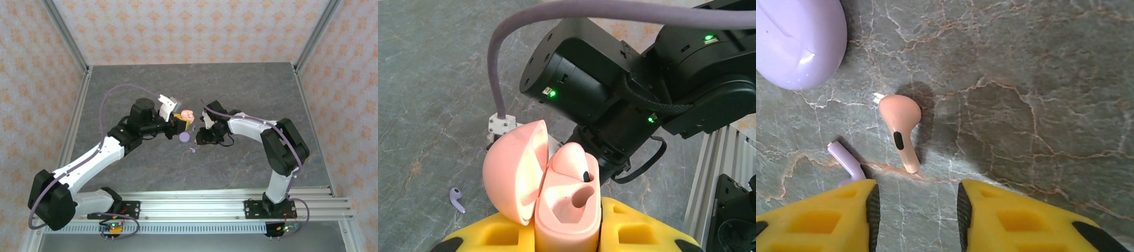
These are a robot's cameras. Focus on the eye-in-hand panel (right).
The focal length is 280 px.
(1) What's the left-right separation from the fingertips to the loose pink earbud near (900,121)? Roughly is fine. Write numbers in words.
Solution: left by six millimetres
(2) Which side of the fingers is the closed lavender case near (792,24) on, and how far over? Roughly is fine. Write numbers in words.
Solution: left by forty-five millimetres
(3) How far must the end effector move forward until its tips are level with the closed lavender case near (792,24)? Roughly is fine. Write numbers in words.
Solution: twenty-nine millimetres
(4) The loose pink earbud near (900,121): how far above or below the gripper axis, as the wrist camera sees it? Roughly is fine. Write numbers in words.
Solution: up by eighteen millimetres
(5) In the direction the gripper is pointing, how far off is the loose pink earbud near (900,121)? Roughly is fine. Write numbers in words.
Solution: fifteen millimetres
